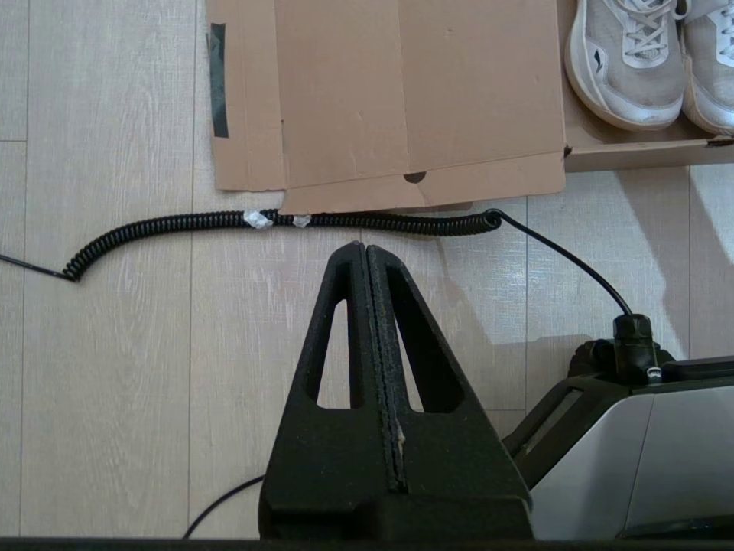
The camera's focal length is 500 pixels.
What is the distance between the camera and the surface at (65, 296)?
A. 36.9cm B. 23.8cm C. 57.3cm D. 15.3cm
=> C
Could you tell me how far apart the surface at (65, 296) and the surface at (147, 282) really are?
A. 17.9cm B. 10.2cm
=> B
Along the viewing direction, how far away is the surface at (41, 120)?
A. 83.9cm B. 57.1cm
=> B
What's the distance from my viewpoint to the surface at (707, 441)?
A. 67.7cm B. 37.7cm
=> B
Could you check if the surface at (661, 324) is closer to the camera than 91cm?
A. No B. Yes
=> B
